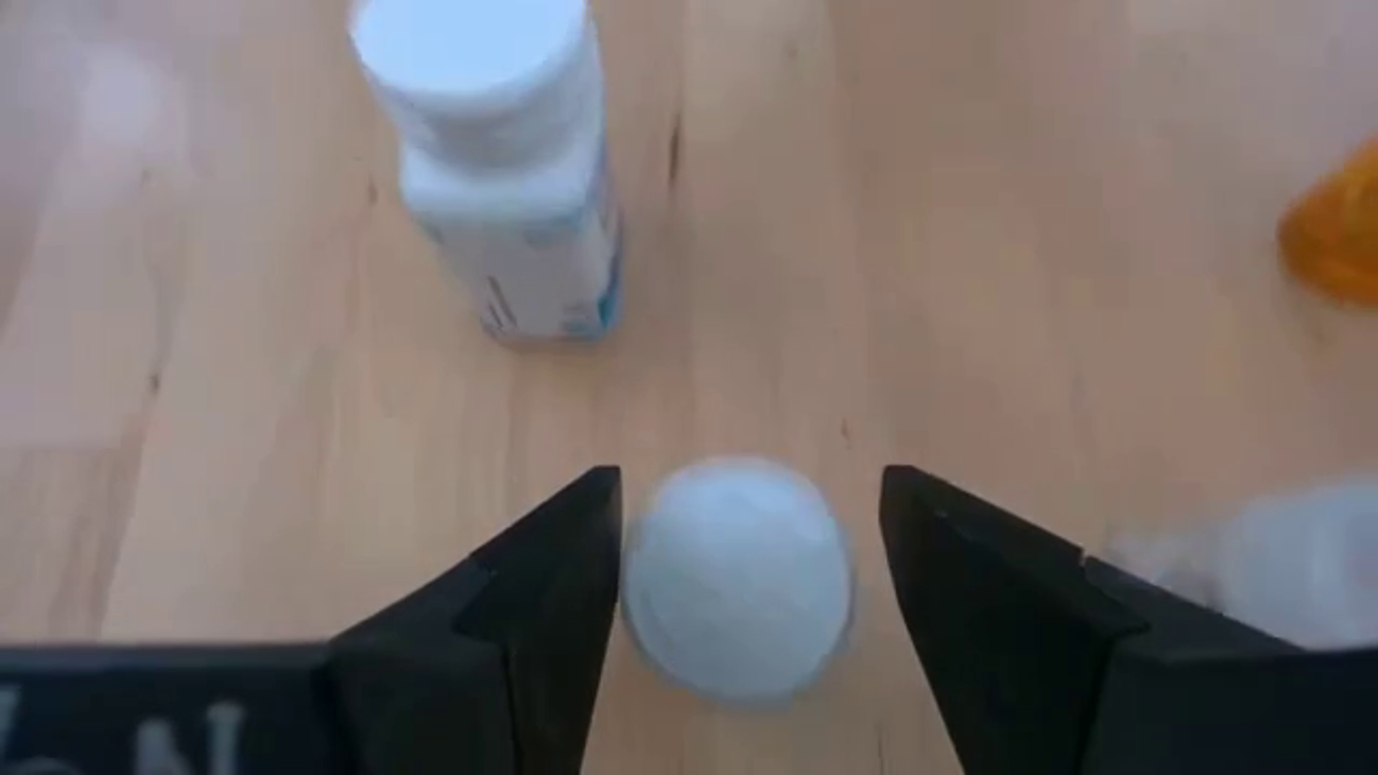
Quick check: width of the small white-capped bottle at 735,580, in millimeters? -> It measures about 31 millimeters.
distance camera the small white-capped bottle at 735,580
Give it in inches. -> 3.7 inches from the camera.
